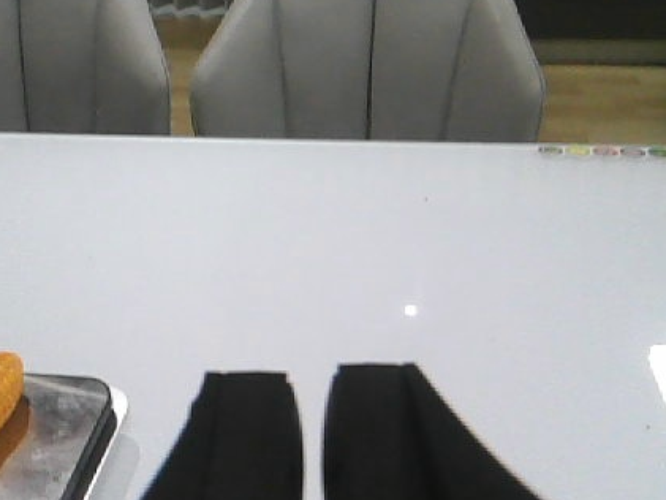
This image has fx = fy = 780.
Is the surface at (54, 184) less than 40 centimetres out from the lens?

no

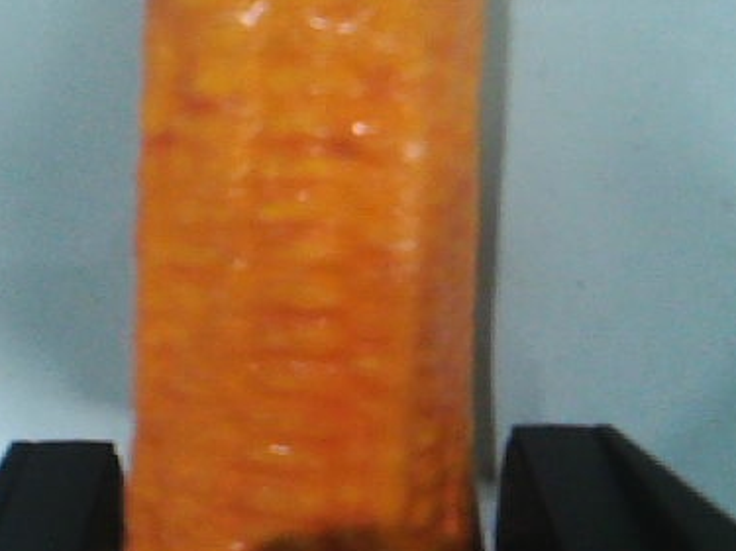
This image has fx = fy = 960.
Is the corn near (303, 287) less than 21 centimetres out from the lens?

yes

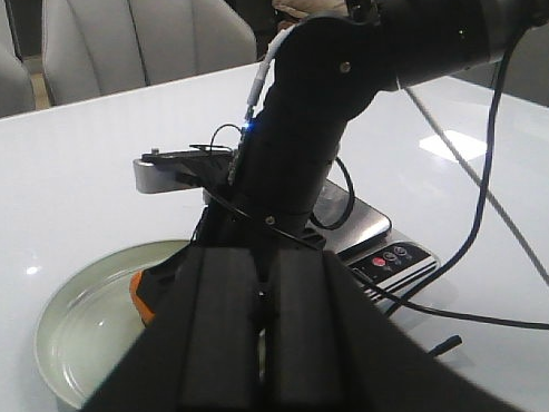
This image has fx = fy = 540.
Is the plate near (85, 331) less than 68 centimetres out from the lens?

yes

